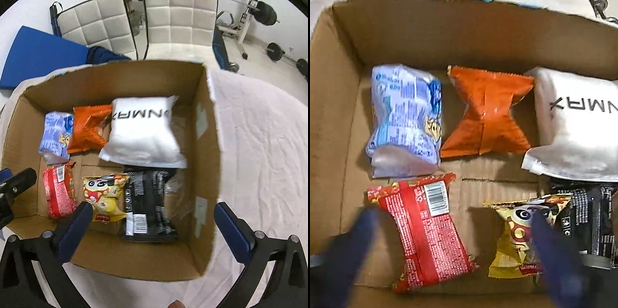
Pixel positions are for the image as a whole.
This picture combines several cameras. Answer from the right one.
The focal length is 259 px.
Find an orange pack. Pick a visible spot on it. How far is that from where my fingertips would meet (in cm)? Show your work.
Where the fingertips would meet: pixel (450, 207), depth ≈ 13.1 cm
Orange pack: pixel (487, 111), depth ≈ 21.8 cm
Forward = object depth − fingertip depth = 21.8 − 13.1 = 8.7 cm
Right of the fingertips ≈ 3.1 cm
Down from the fingertips ≈ -5.9 cm
Total distance = √(forward² + right² + down²) = √(8.7² + 3.1² + (-5.9)²) = 11.0 cm
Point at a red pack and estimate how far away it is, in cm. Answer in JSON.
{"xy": [430, 230], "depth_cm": 21.4}
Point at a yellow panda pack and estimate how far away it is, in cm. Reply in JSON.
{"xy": [516, 238], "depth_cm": 19.9}
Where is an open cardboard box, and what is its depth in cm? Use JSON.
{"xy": [314, 124], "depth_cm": 18.5}
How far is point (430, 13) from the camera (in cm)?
19.3
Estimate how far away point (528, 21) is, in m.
0.195
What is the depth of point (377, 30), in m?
0.215
